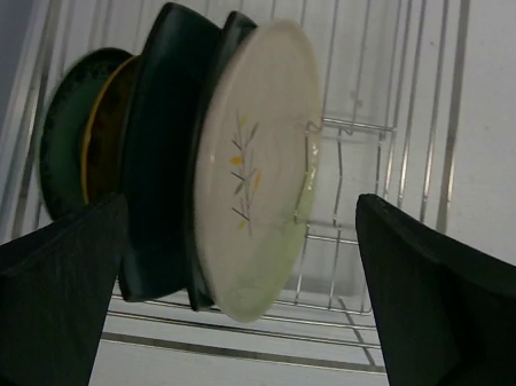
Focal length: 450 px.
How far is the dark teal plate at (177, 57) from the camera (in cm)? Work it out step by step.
True size: about 16.5 cm
Opposite edges: (142, 300), (181, 6)
Size in pixels = sqrt((181 - 142)^2 + (300 - 6)^2) = 297 px
Depth = focal length * true size / size in pixels = 450 * 16.5 / 297 = 25.0 cm
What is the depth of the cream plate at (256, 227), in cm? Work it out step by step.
True size: about 18.6 cm
Opposite edges: (235, 319), (275, 22)
Size in pixels = sqrt((275 - 235)^2 + (319 - 22)^2) = 300 px
Depth = focal length * true size / size in pixels = 450 * 18.6 / 300 = 27.9 cm
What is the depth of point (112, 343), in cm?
41.2
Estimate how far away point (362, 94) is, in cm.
43.9
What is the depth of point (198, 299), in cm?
25.2
